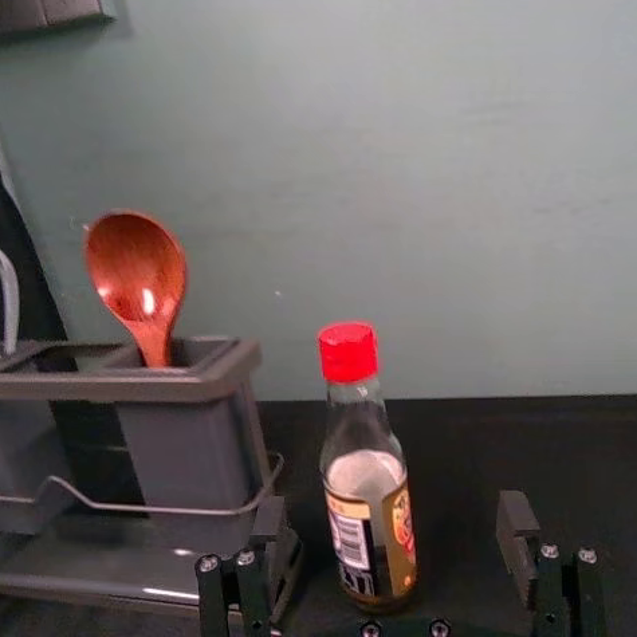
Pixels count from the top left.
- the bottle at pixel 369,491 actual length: 16.4 cm
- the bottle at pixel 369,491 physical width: 4.6 cm
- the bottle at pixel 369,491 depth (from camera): 27.4 cm
